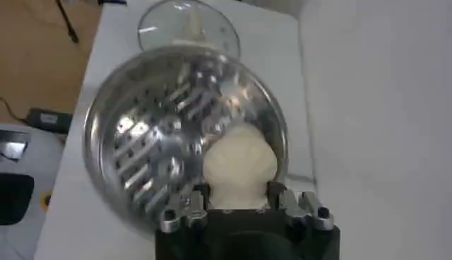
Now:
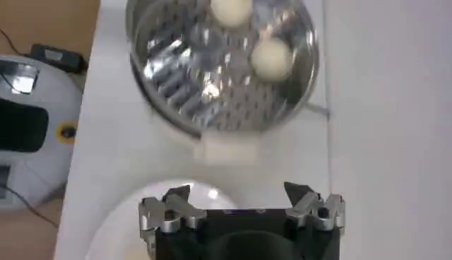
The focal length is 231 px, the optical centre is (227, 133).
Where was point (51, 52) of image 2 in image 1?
[46, 116]
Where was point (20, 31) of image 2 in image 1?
[20, 97]
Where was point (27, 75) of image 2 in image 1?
[19, 141]
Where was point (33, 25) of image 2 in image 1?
[33, 91]
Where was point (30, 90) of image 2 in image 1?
[19, 156]
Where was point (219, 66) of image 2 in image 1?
[190, 154]
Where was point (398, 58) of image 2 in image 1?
[375, 131]
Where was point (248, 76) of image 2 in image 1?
hidden
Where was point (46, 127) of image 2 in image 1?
[30, 195]
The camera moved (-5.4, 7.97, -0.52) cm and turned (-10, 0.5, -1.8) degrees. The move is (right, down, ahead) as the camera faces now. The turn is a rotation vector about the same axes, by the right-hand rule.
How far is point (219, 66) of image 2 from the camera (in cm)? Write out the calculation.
Match in image 1: (190, 154)
Lens distortion: small
With the camera's turn undone = (190, 154) rotated by (10, -0.5, 1.8) degrees = (188, 112)
Disparity in y = 112 - 66 = 46 px
Pixels from centre = 112 - 133 = -21 px
Depth = (focal length * move down - pixels from centre * move ahead) / disparity = (231 * 7.97 - (-21) * (-0.52)) / 46 = (1841.07 - 10.92) / 46 = 1830.15 / 46 = 39.8 cm
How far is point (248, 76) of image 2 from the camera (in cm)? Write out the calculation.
Match in image 1: hidden, so can't triangulate
Estimated depth ~ 41.5 cm
